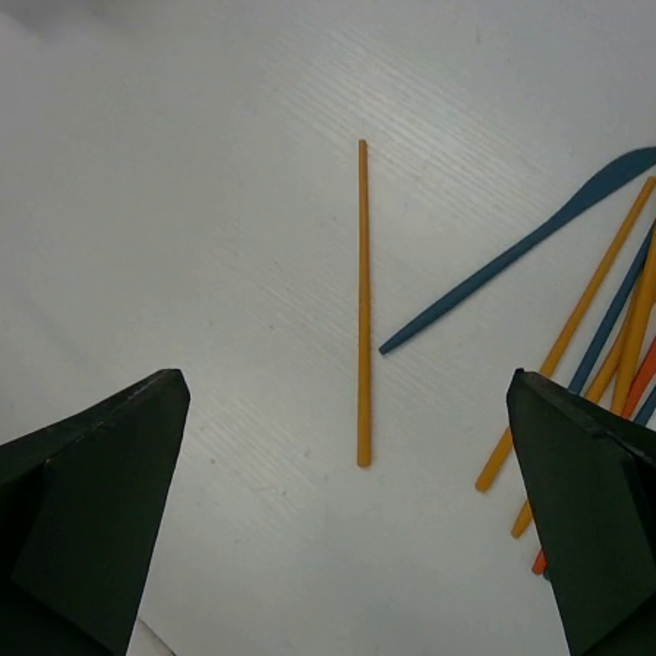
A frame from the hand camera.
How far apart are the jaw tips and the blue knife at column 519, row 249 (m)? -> 0.194m
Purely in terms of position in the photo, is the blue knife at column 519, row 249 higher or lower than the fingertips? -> higher
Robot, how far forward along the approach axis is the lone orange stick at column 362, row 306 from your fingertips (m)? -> 0.132m
